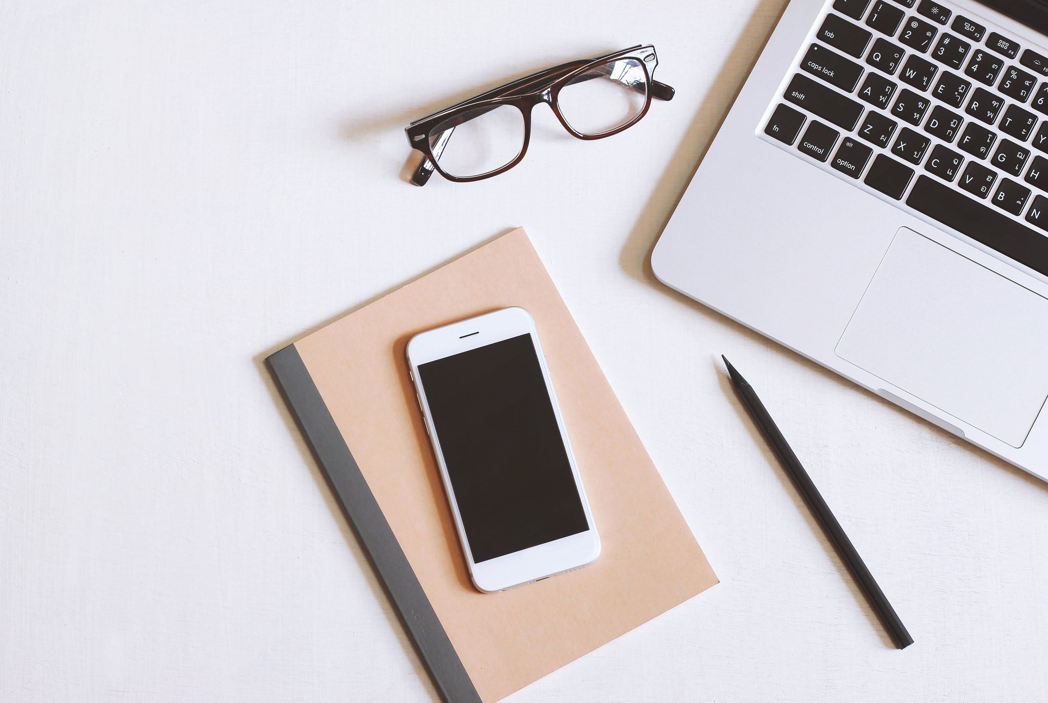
1. How far is the eyeglasses from where the picture was taken (centimetres)?
45.5
2. Tell me the distance between the camera and the glasses lens near 478,140. Use centimetres.
47.6
3. Let me know the depth of the black keyboard key near 824,102. Use centimetres.
44.9
4. Measure the straight-line distance from the smartphone near 502,450 to the spot at pixel 524,499. Use centimetres.
2.7
5. Can you estimate how far the black pencil near 820,509 is from the glasses lens near 478,140 (centimetres)?
26.1
6. Measure how far the spot at pixel 187,438 and the eyeglasses near 514,103 are from each other. Use centimetres.
24.1
